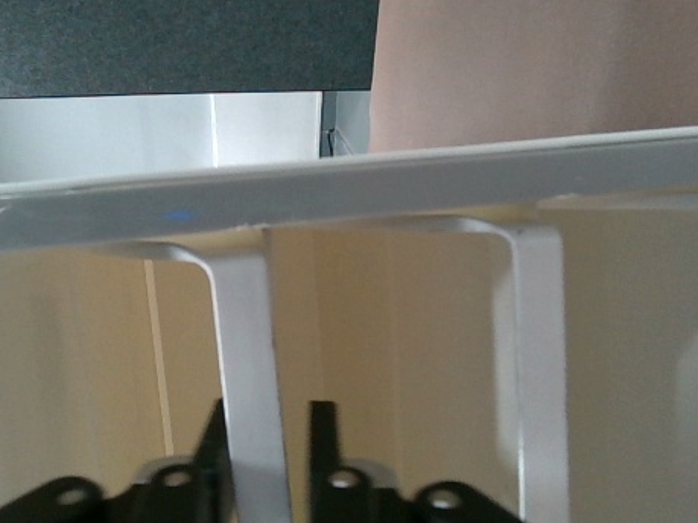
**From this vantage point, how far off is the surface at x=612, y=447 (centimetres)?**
It's about 22.5 cm away.

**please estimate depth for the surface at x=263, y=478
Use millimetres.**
I'd estimate 131 mm.

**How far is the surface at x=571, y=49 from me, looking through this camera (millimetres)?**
Approximately 270 mm.

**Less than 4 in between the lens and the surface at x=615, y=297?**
No.

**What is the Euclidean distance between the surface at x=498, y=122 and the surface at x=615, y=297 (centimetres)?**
approx 16.1 cm

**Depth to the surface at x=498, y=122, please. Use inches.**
I'd estimate 13.4 in.

